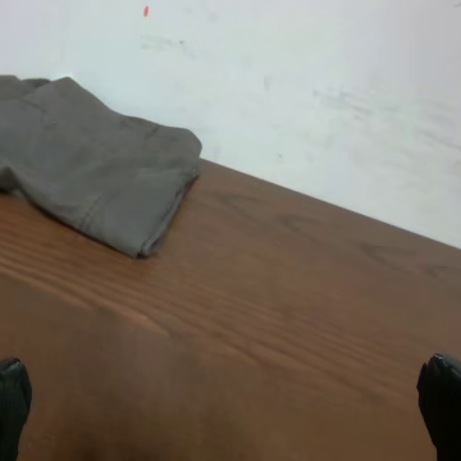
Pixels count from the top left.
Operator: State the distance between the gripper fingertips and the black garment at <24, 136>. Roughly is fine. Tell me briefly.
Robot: Measured from the fingertips, the black garment at <24, 136> is 43 centimeters away.
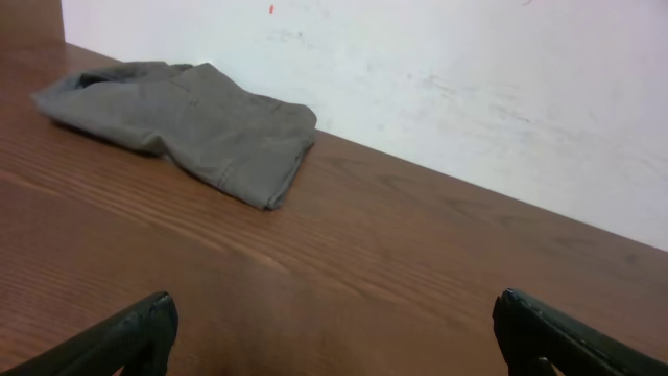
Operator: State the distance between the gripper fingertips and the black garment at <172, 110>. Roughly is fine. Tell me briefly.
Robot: Measured from the fingertips, the black garment at <172, 110> is 42 centimeters away.
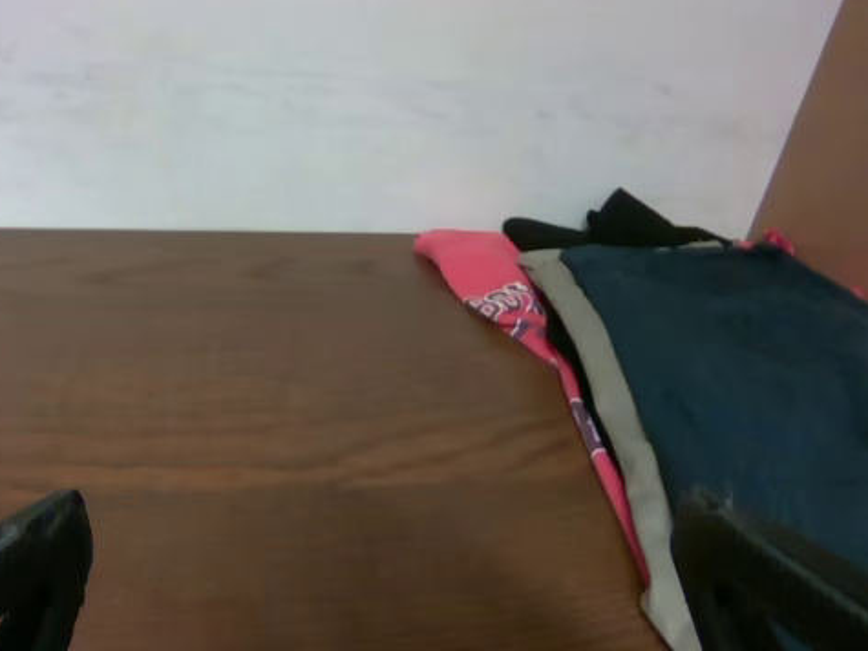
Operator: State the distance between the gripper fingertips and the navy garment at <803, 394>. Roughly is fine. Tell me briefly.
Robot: Measured from the fingertips, the navy garment at <803, 394> is 34 centimeters away.
